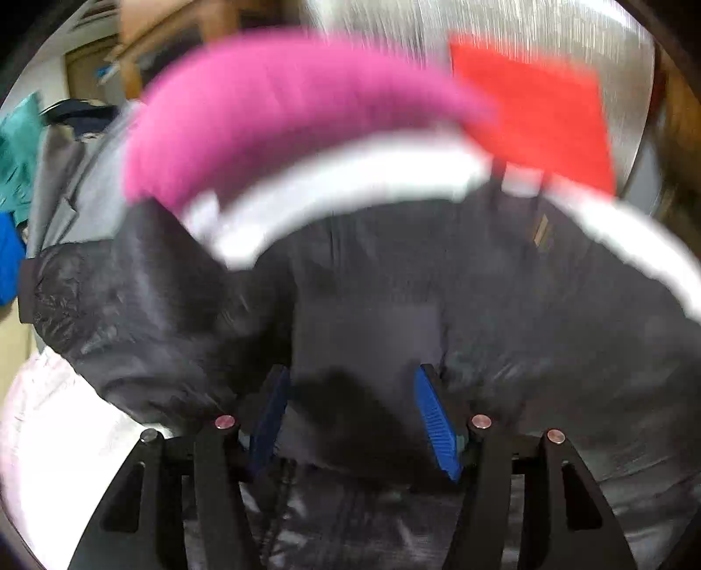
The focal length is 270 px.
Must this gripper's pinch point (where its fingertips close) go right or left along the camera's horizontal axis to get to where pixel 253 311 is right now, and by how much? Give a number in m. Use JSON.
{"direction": "left", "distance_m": 0.058}

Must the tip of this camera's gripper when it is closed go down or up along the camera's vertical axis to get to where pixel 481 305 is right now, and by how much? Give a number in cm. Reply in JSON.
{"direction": "up", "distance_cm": 3.1}

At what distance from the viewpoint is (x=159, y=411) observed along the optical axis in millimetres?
113

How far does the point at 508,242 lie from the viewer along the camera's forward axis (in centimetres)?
19.6

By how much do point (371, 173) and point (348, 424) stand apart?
239 mm

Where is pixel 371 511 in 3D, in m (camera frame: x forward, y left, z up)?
(0.091, -0.009, -0.092)

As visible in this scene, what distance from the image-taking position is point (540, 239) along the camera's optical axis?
0.199 m

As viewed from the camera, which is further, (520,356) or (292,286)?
(292,286)

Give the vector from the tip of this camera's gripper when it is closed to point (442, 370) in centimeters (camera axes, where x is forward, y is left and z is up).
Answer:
(0.5, -4.9, -0.3)

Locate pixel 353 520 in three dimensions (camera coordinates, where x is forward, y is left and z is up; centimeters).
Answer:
(8.7, -0.1, -9.5)

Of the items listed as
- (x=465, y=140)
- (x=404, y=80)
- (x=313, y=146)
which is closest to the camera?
(x=404, y=80)

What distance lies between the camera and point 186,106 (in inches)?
5.76

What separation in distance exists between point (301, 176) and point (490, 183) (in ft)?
0.684

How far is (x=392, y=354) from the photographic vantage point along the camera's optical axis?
139mm

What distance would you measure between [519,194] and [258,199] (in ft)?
0.984

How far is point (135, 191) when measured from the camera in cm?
16.6

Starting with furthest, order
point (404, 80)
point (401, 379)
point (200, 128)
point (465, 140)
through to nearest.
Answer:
1. point (465, 140)
2. point (404, 80)
3. point (200, 128)
4. point (401, 379)

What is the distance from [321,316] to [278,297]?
0.101 feet

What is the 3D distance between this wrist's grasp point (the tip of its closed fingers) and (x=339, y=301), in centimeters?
4.9

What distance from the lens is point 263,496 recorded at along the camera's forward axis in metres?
0.096

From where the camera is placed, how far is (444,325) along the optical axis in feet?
0.490

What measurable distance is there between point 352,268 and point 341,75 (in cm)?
16.7

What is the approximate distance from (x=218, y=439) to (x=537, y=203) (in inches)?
13.39

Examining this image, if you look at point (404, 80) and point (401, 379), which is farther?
point (404, 80)

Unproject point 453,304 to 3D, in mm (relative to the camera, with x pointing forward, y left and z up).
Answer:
(159, -64, -2)

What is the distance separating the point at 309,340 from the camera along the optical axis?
14.7 centimetres
